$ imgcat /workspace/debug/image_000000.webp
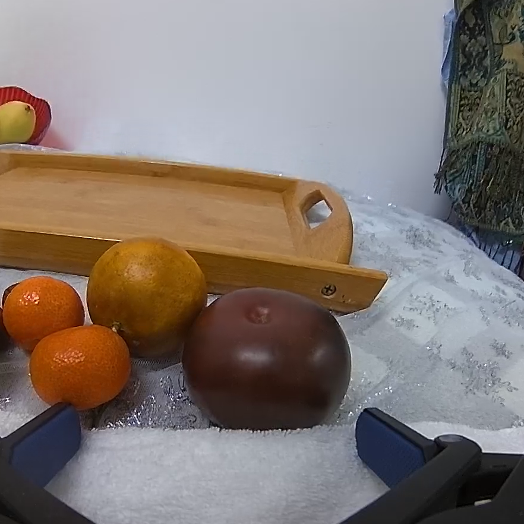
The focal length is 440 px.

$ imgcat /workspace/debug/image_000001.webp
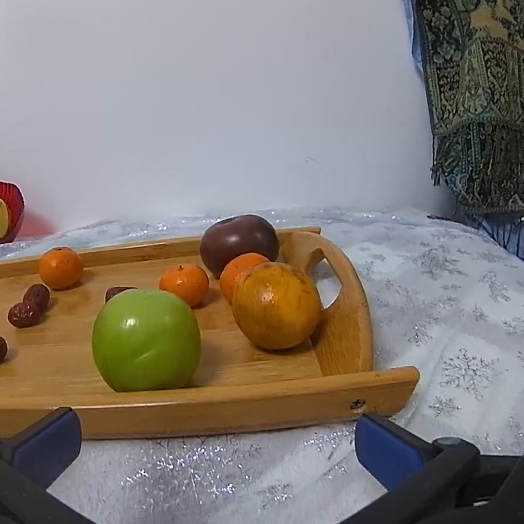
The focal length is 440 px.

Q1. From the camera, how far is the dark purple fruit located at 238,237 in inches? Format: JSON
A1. {"estimate_in": 14}

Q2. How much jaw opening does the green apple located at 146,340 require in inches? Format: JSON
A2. {"estimate_in": 2}

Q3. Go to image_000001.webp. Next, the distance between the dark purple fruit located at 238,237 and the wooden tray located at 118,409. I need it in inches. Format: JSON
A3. {"estimate_in": 7}

